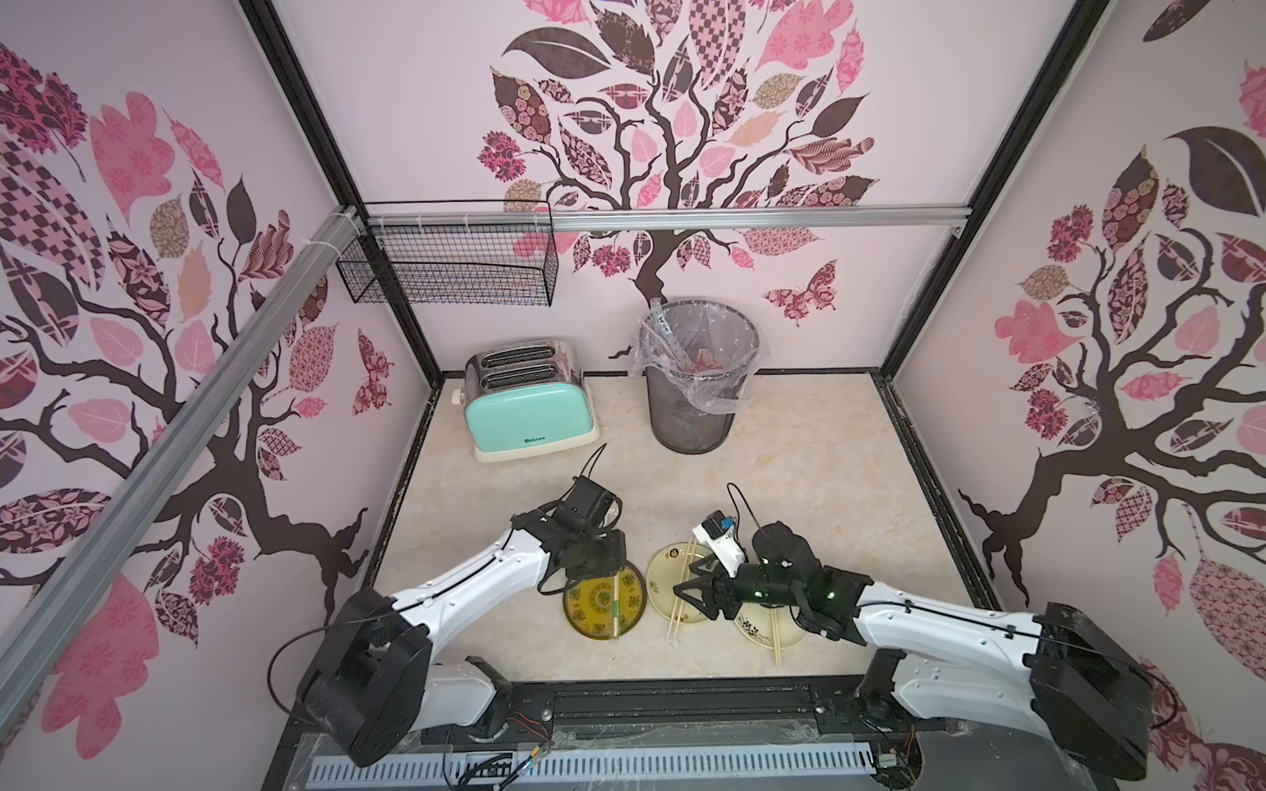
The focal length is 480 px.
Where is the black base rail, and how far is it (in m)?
(520, 714), 0.740 m
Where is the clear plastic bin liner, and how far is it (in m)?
(712, 349), 1.059 m
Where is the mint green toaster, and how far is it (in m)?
(525, 399), 0.942 m
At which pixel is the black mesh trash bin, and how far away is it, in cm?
(698, 356), 109.6 cm
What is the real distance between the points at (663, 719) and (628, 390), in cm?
70.1
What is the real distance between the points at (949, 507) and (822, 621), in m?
0.63
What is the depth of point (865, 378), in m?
1.25
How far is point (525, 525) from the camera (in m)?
0.60
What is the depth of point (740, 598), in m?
0.71
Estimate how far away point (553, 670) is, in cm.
80.2
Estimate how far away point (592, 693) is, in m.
0.78
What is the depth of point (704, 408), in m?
0.92
